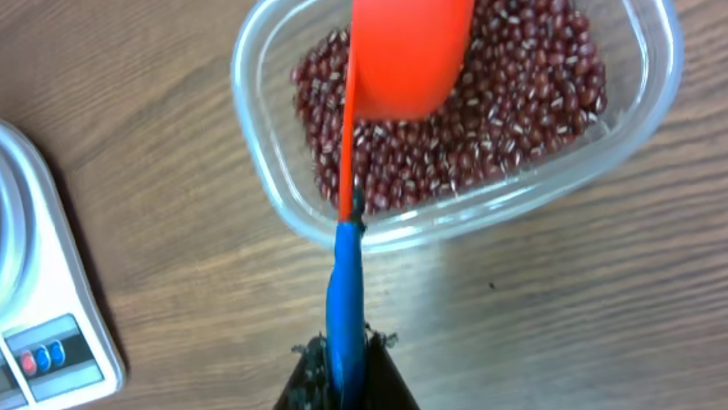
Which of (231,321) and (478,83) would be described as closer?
(478,83)

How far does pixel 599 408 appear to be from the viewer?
215 millimetres

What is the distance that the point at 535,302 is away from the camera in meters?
0.220

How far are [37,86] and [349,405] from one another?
342 millimetres

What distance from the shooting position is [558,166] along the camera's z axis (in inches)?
5.94

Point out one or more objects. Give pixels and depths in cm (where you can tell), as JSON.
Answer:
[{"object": "clear tub", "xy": [502, 210]}, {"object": "orange scoop", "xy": [408, 45]}, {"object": "beans", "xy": [529, 96], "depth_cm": 18.3}]

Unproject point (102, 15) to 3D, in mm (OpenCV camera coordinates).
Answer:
(-175, -127, 275)

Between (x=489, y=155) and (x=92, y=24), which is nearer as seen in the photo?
(x=489, y=155)

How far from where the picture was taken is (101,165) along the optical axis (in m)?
0.282

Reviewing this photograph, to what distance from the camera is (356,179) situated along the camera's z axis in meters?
0.198

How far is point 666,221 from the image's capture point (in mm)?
204

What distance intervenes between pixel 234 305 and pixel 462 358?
0.143m

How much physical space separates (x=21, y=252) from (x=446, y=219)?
27.5cm

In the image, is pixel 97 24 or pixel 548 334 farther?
pixel 97 24

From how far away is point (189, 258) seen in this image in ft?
0.882

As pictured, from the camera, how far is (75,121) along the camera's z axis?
0.285 m

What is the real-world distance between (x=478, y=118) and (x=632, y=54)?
6.2 centimetres

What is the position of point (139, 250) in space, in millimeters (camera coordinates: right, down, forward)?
(-152, 31, 278)
